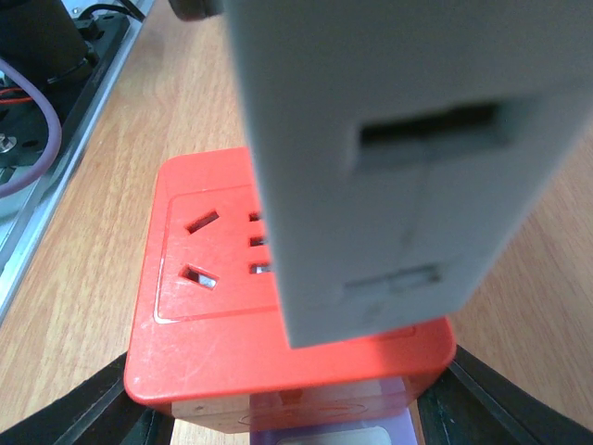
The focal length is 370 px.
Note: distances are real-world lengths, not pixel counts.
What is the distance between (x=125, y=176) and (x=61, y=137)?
0.166 feet

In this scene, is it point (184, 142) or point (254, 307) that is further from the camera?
point (184, 142)

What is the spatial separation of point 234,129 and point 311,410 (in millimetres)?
198

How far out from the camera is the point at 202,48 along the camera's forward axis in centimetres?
31.6

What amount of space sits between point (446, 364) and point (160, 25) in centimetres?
39.5

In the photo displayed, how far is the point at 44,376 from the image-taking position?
6.19 inches

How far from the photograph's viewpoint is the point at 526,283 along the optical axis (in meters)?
0.16

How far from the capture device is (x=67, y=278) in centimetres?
18.7

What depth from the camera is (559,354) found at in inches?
5.51

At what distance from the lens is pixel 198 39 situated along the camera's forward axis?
0.33 metres

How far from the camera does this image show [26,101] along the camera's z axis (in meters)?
0.27

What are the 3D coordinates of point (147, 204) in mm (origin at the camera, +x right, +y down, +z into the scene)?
(-85, -9, 212)

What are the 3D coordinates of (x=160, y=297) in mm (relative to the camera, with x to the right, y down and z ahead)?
(-25, 14, 67)

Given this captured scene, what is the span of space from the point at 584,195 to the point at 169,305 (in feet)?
0.68

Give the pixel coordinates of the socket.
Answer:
[222,315]

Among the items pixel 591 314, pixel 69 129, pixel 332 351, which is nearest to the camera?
pixel 332 351

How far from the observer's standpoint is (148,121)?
0.26 m

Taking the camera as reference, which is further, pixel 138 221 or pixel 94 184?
pixel 94 184
